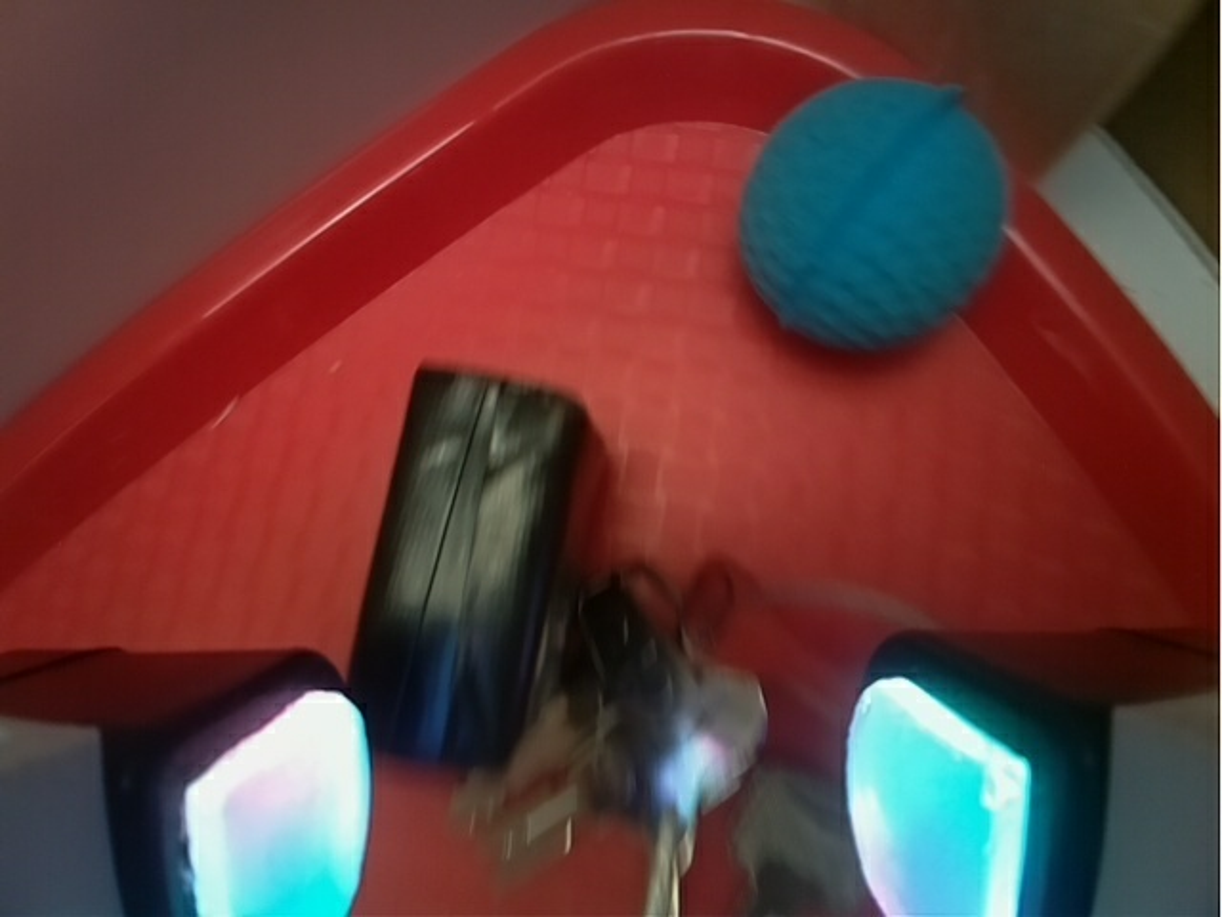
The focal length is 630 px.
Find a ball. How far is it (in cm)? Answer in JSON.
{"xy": [871, 224], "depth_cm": 9.0}
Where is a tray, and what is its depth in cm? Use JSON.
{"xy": [1012, 472], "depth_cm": 11.3}
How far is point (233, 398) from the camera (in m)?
0.131
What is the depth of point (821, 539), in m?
0.114
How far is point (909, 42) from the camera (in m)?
0.110
